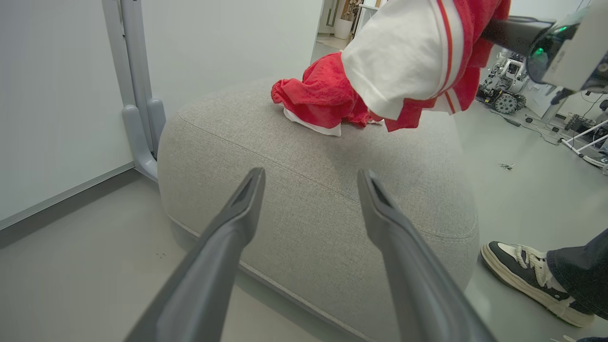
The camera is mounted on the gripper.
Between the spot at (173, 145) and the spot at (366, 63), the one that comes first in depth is the spot at (366, 63).
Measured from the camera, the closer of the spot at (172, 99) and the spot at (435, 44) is the spot at (435, 44).
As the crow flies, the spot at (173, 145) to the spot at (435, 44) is 0.388 meters.
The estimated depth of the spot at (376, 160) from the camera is 0.335 meters.
